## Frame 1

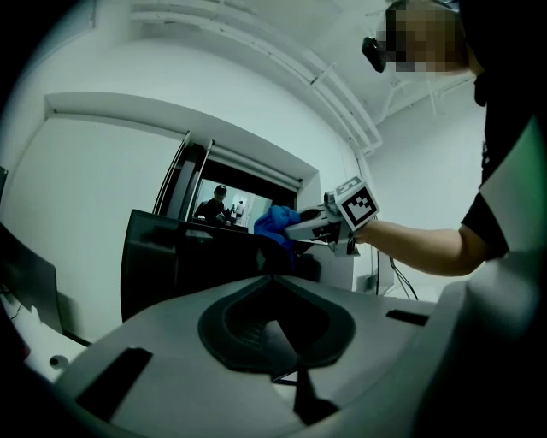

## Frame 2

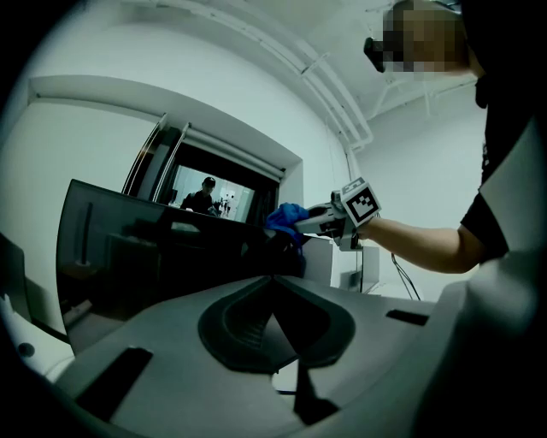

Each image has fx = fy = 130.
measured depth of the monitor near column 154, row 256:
0.130 m
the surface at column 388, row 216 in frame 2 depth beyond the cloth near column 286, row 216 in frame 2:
1.039 m
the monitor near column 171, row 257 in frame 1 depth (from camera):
0.153 m
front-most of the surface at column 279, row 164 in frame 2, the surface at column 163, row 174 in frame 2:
the surface at column 163, row 174 in frame 2
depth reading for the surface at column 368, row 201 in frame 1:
0.189 m
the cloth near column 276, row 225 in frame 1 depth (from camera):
0.257 m
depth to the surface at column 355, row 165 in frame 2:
1.647 m
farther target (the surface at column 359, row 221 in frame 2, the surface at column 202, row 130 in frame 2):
the surface at column 202, row 130 in frame 2
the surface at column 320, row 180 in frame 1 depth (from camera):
0.867 m
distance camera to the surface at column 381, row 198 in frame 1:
1.515 m
